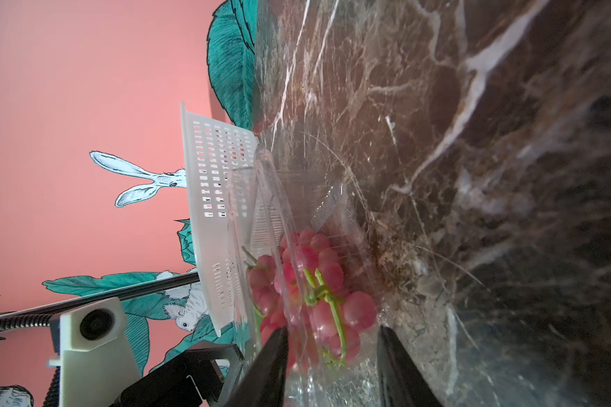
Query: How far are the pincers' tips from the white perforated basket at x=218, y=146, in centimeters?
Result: About 31.2 cm.
